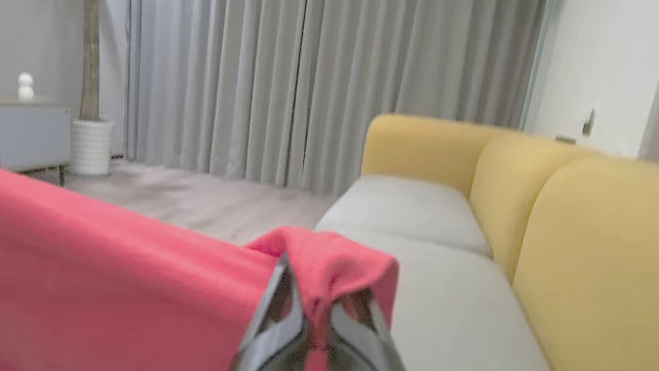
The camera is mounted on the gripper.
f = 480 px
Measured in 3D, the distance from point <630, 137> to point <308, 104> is 236 cm.
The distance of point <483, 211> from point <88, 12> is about 265 cm.
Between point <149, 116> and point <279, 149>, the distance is 108 cm.
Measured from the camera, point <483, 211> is 190 cm away.
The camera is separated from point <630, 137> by 150 cm.
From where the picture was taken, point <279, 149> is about 363 cm away.
